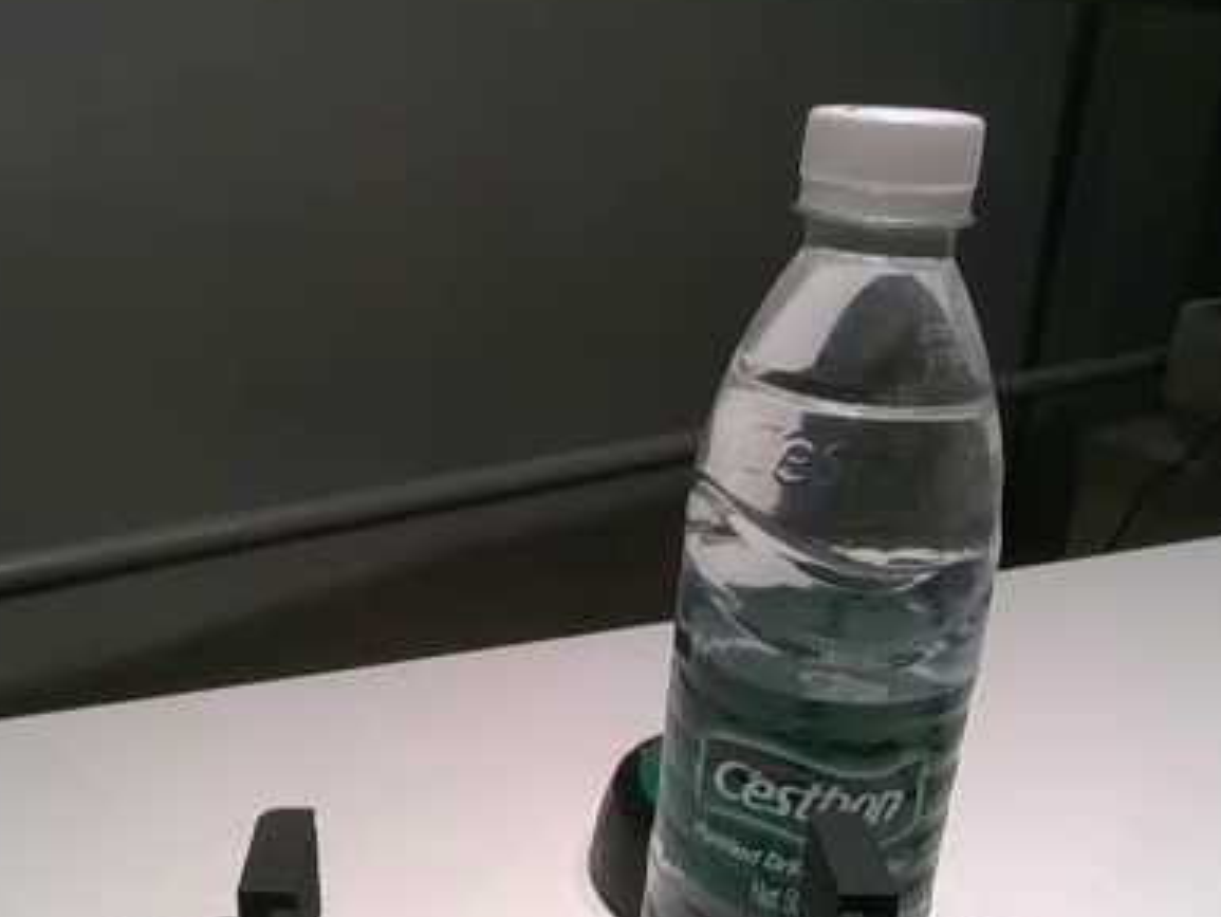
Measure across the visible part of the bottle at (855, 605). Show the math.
True size ≈ 6.0 cm
Edge pixels: (684, 574), (981, 628)
Apparent size = √((981 − 684)² + (628 − 574)²) = 302 px
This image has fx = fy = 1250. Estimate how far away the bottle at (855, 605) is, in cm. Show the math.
Distance from the camera = focal length × true size ÷ apparent size = 1250 × 6.0 ÷ 302 = 24.8 cm
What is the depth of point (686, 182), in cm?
105.1
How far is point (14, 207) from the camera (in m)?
0.79
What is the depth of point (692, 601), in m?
0.26
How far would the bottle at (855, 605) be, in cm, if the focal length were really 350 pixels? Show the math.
Distance from the camera = focal length × true size ÷ apparent size = 350 × 6.0 ÷ 302 = 7.0 cm
